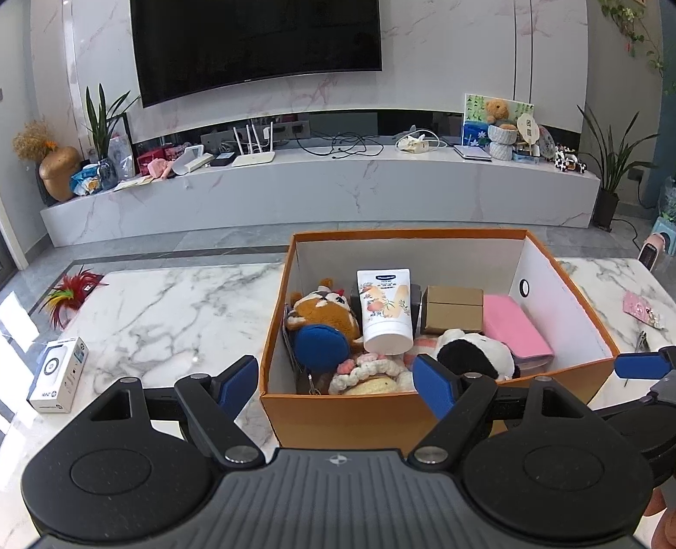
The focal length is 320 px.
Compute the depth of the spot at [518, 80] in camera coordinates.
I'd estimate 122.9 centimeters.
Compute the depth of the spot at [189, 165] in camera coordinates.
I'd estimate 141.1 centimeters.
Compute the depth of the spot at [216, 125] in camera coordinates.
I'd estimate 147.9 centimeters.
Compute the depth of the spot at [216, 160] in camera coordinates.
I'd estimate 144.5 centimeters.
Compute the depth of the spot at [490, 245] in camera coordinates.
I'd estimate 36.6 centimeters.
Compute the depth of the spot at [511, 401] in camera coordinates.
I'd estimate 8.4 centimeters.
